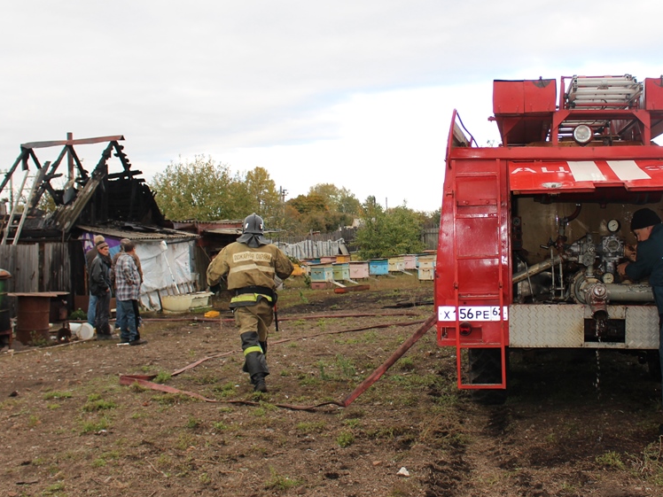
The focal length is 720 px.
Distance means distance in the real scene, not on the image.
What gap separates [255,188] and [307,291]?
30.6m

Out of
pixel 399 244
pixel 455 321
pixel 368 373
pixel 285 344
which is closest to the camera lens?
pixel 455 321

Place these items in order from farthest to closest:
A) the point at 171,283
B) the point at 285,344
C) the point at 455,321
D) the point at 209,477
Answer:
the point at 171,283 > the point at 285,344 > the point at 455,321 > the point at 209,477

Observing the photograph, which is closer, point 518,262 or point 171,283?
point 518,262

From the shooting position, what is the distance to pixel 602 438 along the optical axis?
5833 mm

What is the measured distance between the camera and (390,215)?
34.9 metres

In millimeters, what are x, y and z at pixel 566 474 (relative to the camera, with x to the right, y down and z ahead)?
(1665, 1600, 5036)

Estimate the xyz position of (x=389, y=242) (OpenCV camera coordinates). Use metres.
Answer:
(2.76, -0.29, 34.02)

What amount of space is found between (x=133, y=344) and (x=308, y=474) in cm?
823

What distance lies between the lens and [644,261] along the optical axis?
19.1 ft

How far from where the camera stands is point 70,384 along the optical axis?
9.24 meters

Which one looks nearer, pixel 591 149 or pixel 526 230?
pixel 591 149

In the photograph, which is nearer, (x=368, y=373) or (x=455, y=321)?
(x=455, y=321)

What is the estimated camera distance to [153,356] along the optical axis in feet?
37.3

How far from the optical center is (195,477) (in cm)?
530

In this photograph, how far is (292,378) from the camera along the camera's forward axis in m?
9.04

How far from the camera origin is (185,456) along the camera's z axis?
19.0ft

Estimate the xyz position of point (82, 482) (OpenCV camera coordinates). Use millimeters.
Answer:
(-1727, 1635, 5280)

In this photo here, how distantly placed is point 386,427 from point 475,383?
2.98 ft

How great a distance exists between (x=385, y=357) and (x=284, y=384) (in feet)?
7.30

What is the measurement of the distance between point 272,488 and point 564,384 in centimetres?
417

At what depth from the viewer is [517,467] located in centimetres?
529

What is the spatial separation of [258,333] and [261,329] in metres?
0.07
